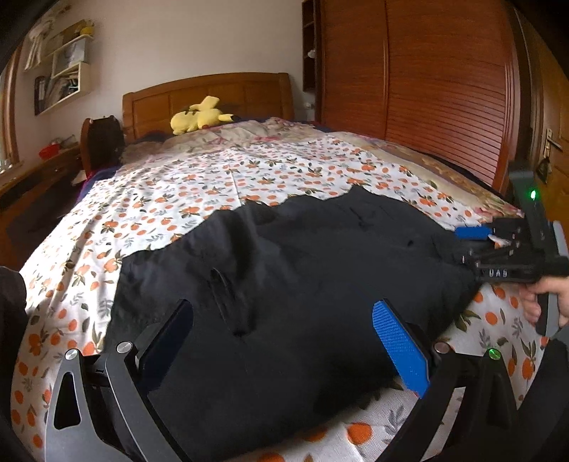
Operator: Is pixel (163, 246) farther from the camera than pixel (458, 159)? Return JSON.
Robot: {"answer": false}
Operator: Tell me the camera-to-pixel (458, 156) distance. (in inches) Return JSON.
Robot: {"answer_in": 25.5}
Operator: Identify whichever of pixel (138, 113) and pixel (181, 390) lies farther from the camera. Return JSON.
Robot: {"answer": "pixel (138, 113)"}
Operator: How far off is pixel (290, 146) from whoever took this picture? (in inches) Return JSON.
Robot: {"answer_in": 37.4}
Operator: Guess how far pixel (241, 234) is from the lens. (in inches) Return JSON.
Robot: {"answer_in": 11.6}
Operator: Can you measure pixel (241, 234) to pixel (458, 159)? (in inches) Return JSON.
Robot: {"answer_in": 36.6}
